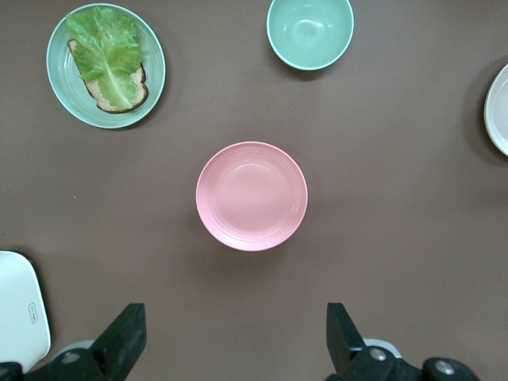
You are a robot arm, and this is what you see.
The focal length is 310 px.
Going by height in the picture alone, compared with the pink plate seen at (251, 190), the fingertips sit lower.
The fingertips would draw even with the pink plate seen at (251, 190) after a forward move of 40.7 cm.
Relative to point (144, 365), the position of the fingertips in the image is higher.
